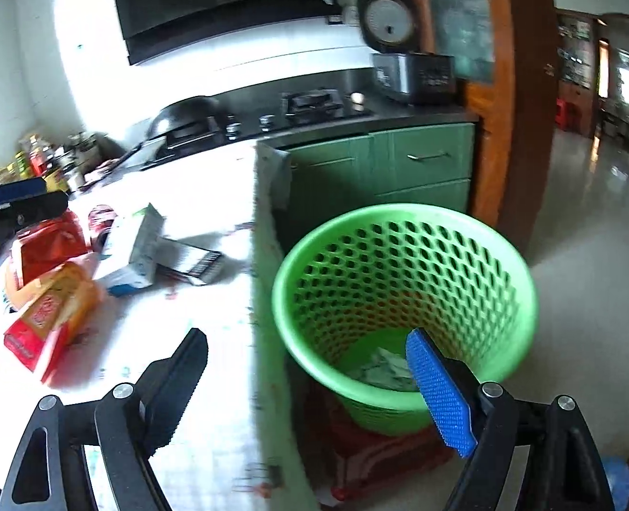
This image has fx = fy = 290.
Query: which is deeper pixel x=246, y=171 or pixel x=473, y=69
Result: Pixel x=473, y=69
Query: Pixel x=101, y=139 is how far from the camera?
Result: Roughly 1026 mm
Query: Can you measure pixel x=101, y=139 to pixel x=136, y=66?
Result: Roughly 381 mm
Query: 200 mm: is pixel x=232, y=207 farther than that from the camera?
Result: Yes
Query: Which of these is closer to the viewer: pixel x=136, y=66 or pixel x=239, y=267?
Result: Pixel x=239, y=267
Query: Report the depth value at pixel x=266, y=47.
Result: Roughly 990 mm
Query: How far is pixel x=232, y=207 from pixel x=246, y=171?
Result: Roughly 141 mm
